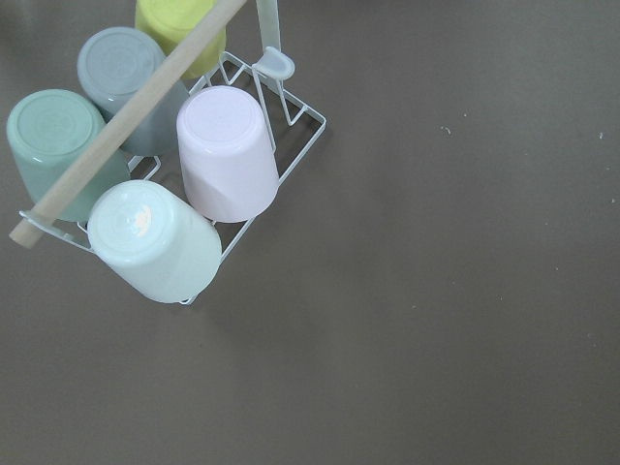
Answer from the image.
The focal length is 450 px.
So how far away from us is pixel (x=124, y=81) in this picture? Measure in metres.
0.265 metres
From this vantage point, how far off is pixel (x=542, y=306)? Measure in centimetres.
40.0 centimetres
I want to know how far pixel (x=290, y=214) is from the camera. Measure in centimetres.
40.3 centimetres
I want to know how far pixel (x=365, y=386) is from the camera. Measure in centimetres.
38.2 centimetres
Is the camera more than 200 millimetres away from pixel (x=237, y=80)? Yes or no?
Yes
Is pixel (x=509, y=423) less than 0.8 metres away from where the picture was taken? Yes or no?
Yes
